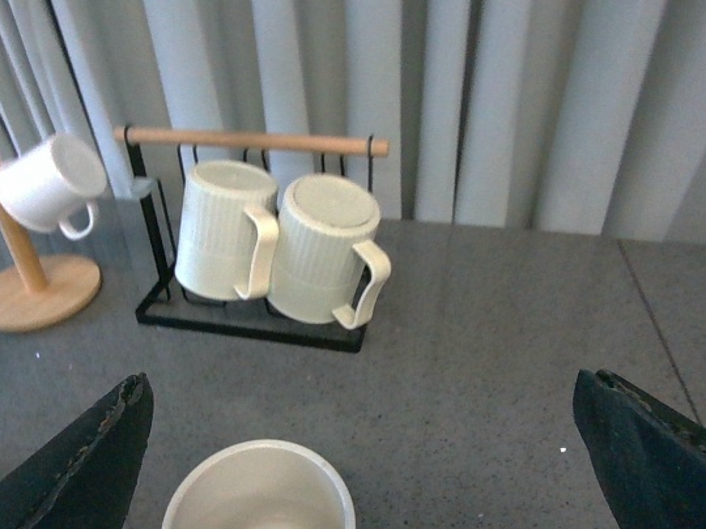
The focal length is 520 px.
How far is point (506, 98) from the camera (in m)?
0.551
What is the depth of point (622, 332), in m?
0.479
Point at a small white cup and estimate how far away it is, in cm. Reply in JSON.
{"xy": [229, 222], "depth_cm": 40.8}
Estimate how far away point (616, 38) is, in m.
0.498
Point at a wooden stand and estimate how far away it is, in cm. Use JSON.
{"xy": [37, 293], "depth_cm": 54.7}
